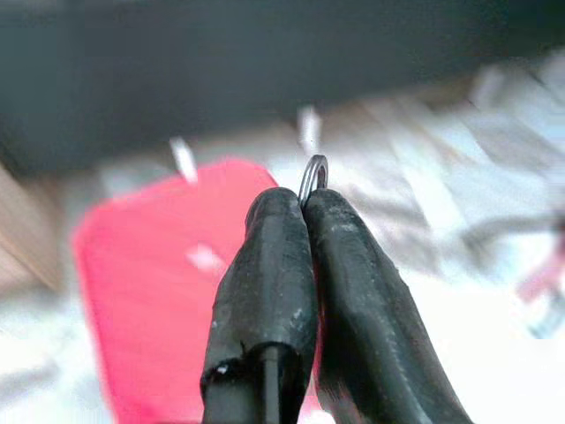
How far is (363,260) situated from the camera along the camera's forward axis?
0.061m

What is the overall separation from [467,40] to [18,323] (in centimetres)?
127.8

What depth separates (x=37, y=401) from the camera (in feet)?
2.342

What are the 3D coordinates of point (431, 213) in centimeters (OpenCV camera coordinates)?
(44.4, 1.3, 104.6)

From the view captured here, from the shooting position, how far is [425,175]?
1.159 metres

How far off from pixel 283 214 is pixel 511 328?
0.962m

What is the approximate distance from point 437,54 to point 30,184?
1.027 m

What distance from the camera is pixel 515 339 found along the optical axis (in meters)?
0.807

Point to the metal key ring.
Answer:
(314,172)

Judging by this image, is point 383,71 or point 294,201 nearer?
point 294,201

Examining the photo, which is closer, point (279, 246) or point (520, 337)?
point (279, 246)

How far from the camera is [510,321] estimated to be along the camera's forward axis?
0.832 m

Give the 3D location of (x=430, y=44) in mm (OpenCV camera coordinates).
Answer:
(367, -402, 866)

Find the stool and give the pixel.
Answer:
(150, 291)

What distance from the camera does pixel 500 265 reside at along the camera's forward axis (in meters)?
0.928

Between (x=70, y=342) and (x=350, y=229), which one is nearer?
(x=350, y=229)

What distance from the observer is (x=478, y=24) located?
2.840 ft

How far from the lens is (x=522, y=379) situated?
0.757 meters

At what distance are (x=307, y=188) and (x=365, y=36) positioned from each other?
0.832 m
